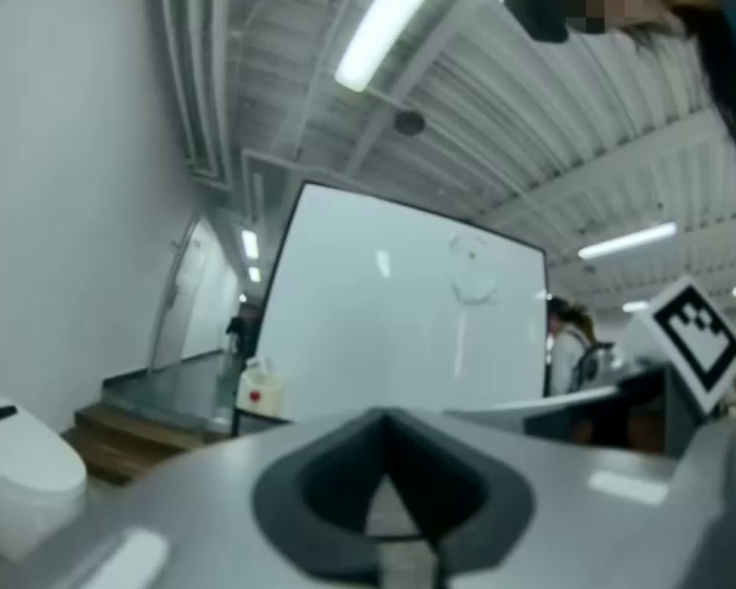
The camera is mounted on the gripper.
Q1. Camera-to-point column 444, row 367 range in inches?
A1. approx. 33.5 inches

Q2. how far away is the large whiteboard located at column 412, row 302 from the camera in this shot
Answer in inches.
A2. approx. 34.9 inches

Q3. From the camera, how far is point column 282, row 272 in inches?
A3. approx. 33.0 inches

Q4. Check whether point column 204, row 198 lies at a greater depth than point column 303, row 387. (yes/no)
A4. yes

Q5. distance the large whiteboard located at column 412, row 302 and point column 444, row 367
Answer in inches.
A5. approx. 11.2 inches

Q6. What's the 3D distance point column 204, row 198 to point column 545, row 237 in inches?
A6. approx. 186.8 inches

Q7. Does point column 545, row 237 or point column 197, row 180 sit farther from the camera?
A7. point column 545, row 237

